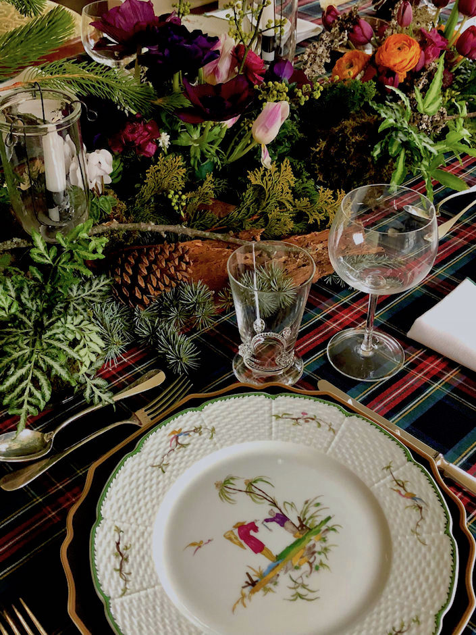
> Say whether the pine cone is located less than 24 inches from the camera that shot this. Reply YES or NO.
NO.
> what is the distance from camera to the point at column 393, row 166 minus the distance to the point at column 124, row 395
In inches, please.
Approx. 8.4 inches.
> Say the depth of the wine glass at column 379, row 267. In inches, please.
Approx. 34.6 inches.
